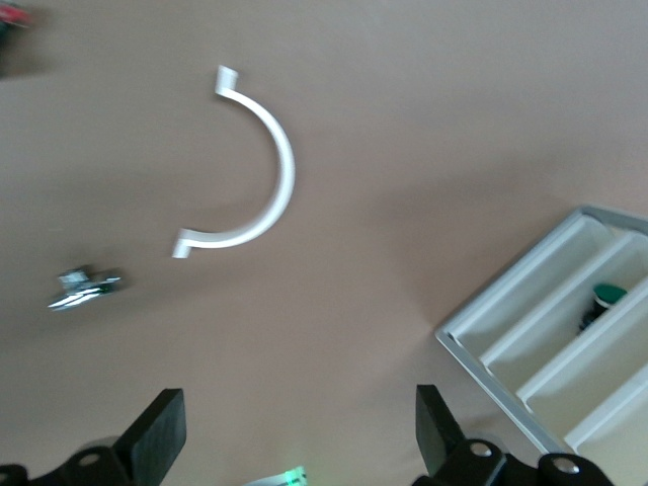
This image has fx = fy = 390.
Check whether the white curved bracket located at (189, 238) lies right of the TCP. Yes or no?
No
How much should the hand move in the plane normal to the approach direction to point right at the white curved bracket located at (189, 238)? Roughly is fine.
13 centimeters to the left, then 5 centimeters up
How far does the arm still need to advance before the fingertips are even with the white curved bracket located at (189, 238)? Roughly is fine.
About 25 centimeters
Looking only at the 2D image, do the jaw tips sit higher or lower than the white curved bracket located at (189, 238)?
Lower
